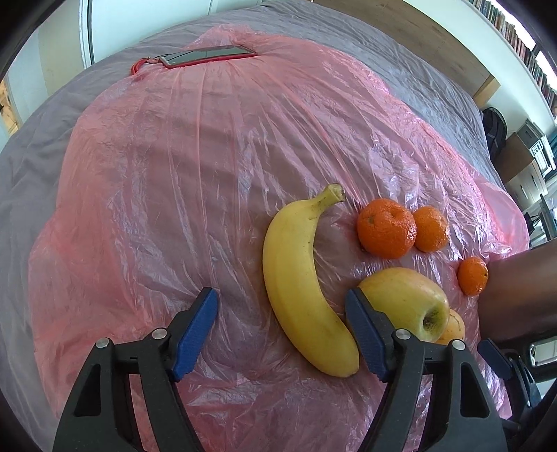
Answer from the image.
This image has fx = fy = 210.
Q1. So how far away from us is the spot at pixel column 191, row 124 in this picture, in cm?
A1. around 14.5 centimeters

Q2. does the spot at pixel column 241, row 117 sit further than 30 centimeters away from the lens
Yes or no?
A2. no

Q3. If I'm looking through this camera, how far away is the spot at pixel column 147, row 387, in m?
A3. around 0.044 meters

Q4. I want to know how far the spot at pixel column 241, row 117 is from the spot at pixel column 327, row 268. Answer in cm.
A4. around 14.0 centimeters

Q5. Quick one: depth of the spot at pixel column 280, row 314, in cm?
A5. around 11.1 centimeters

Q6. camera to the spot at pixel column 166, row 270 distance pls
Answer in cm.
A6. around 10.6 centimeters

